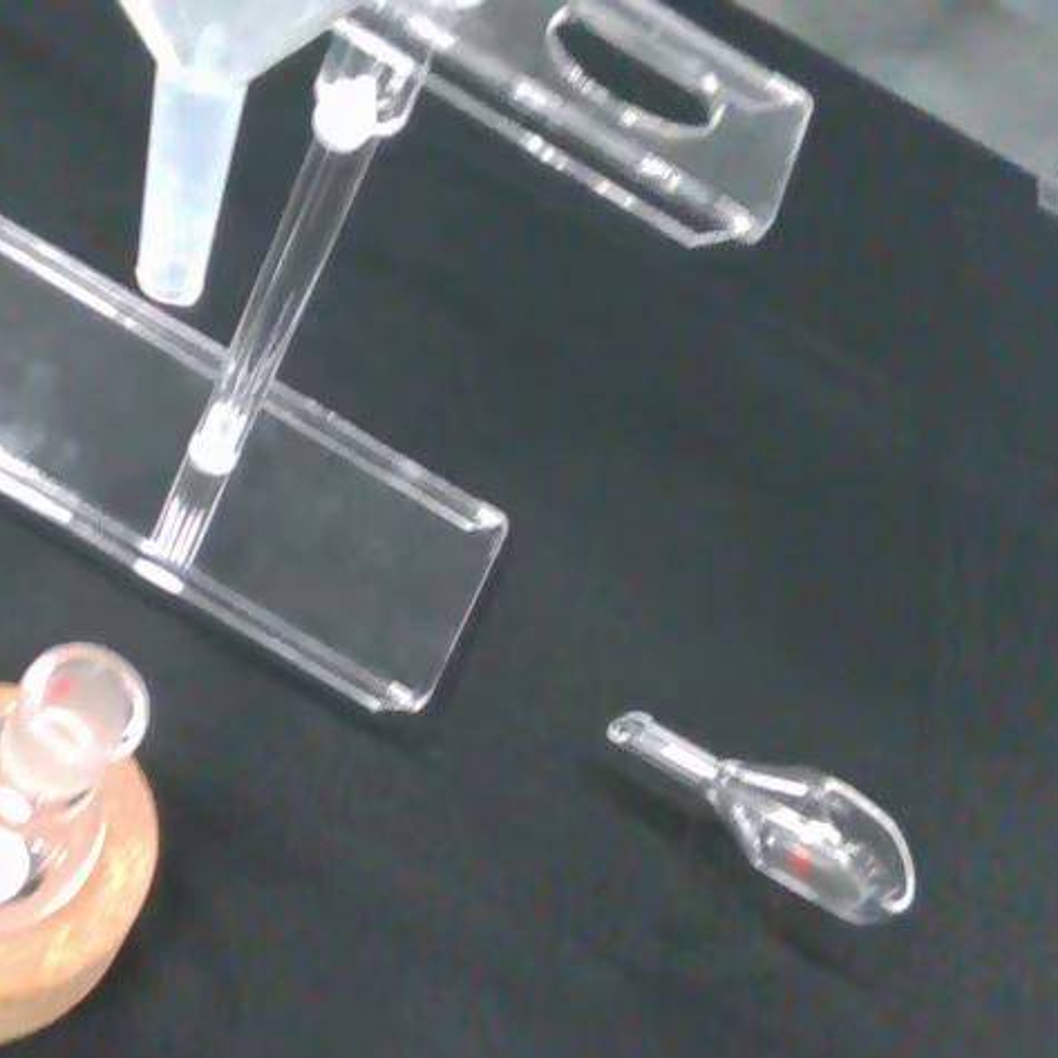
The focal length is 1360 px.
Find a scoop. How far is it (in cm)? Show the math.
Position in the image: (781, 817)
Endpoints: (610, 721), (913, 890)
Span in the image = sqrt((913 - 610)**2 + (890 - 721)**2) = 347 px
Physical span ~ 11.0 cm
Distance = focal length * physical span / span in the image = 1360 * 11.0 / 347 = 43.1 cm
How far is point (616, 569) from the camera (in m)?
0.501
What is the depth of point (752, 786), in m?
0.443
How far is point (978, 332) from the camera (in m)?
0.721
